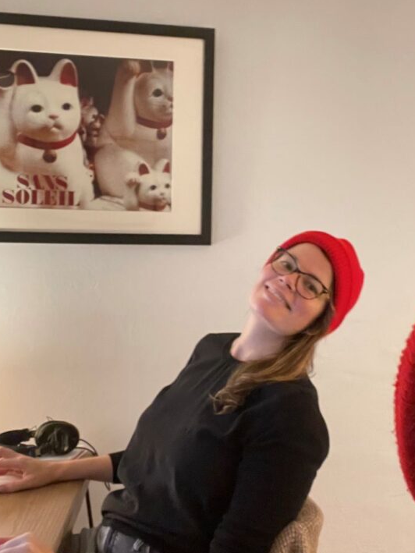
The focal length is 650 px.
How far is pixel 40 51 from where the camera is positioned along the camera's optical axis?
1.78 metres

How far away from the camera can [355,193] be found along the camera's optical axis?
194cm

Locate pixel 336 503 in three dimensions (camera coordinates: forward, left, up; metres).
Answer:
(1.95, -0.39, -0.68)

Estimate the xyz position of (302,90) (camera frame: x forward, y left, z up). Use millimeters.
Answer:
(1898, -277, 544)

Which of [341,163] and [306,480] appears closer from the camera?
[306,480]

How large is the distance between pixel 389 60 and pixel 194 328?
0.98 meters

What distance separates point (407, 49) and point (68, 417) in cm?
147

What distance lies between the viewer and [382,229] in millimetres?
1955

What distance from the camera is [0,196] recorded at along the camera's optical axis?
1793 mm

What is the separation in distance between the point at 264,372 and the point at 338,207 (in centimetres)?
79

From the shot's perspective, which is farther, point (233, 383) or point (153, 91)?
point (153, 91)

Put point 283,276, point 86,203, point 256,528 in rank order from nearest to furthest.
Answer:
point 256,528 < point 283,276 < point 86,203

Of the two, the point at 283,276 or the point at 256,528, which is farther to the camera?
the point at 283,276

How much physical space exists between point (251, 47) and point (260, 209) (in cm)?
46

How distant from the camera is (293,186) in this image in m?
1.91

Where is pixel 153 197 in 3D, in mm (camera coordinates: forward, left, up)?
(1844, 152, 222)

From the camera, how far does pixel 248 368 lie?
136 cm

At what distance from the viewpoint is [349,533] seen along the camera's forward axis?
1.96 metres

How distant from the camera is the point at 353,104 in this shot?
1921mm

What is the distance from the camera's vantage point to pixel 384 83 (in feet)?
6.32

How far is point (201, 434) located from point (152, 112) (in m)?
0.95

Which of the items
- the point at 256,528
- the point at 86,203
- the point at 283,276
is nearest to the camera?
the point at 256,528

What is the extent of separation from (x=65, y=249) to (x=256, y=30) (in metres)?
0.83
